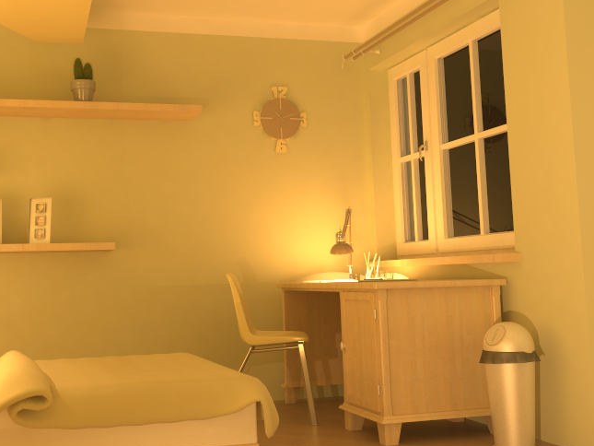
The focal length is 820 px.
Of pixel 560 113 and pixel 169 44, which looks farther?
pixel 169 44

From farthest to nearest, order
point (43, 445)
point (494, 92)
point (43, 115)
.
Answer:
1. point (43, 115)
2. point (494, 92)
3. point (43, 445)

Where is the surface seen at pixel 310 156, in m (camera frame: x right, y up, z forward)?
(0.09, 0.43, 5.29)

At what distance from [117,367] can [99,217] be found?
178 cm

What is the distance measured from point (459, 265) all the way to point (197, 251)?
1.57 m

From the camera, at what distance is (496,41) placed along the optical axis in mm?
4319

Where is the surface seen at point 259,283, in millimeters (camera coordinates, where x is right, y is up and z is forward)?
(-238, -375, 5114)

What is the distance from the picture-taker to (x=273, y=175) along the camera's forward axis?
520 centimetres

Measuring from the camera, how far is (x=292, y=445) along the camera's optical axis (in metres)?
3.76

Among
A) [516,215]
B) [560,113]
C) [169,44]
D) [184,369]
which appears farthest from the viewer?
[169,44]

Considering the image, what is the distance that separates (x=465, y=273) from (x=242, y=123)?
170cm

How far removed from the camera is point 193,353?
494cm

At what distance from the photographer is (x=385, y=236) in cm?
538

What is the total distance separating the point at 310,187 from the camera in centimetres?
528

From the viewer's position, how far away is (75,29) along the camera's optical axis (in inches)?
174

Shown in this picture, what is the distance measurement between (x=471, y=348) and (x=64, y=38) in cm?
277

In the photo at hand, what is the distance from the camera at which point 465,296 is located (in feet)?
12.9

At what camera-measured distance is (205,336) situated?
4973 mm

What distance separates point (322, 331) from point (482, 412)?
4.53 ft

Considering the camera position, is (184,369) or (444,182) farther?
(444,182)

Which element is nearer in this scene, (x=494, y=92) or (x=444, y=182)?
(x=494, y=92)

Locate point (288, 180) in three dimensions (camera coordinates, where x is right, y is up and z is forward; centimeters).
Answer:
(-5, 27, 523)

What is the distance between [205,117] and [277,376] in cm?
167
